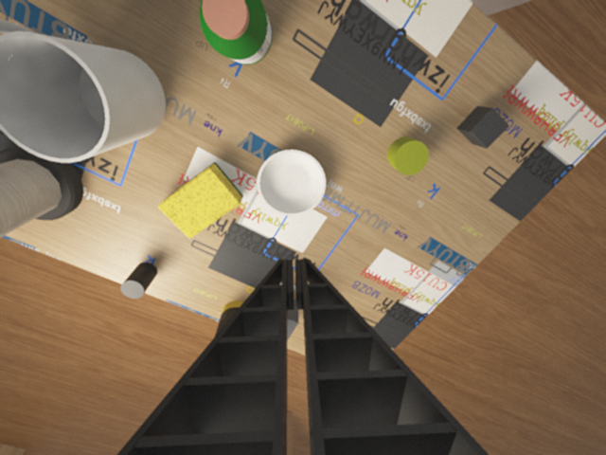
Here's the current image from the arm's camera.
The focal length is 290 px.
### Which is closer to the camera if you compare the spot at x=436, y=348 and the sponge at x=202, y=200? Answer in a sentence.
The nearer one is the sponge at x=202, y=200.

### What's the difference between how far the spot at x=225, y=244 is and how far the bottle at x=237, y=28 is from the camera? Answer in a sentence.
It's 0.204 m farther away.

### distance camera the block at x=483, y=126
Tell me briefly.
0.323 m, roughly.

